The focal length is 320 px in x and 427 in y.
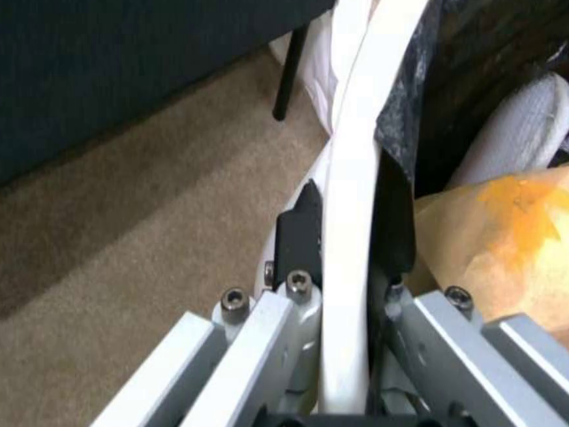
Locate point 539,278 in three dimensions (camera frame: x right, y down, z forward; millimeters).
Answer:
(100, 19, 121)

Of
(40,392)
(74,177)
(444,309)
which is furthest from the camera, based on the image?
(74,177)

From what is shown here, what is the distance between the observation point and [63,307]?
0.428 metres

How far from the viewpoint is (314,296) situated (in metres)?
0.090

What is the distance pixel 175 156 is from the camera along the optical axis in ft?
1.851

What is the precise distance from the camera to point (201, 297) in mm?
483

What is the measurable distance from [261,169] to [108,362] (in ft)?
1.098

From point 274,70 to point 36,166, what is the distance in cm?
51.7

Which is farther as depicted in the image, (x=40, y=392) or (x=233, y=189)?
(x=233, y=189)

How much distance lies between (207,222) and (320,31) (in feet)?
1.078

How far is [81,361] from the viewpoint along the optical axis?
0.411 meters

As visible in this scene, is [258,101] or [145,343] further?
[258,101]

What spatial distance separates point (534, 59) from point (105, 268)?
1.666 feet

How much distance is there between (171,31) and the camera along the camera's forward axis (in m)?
0.312

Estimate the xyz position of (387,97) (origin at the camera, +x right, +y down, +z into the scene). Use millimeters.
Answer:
(29, -25, 88)

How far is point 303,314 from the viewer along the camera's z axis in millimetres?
87

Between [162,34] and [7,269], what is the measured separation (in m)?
0.332

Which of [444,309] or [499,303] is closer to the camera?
[444,309]

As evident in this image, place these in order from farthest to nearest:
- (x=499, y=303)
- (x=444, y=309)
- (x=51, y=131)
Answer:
1. (x=51, y=131)
2. (x=499, y=303)
3. (x=444, y=309)

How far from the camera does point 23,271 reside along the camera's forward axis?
431 mm

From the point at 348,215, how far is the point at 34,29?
0.262 metres

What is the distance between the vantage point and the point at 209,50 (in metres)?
0.365

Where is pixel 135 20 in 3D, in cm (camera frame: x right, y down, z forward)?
(-13.0, -12.7, 27.8)
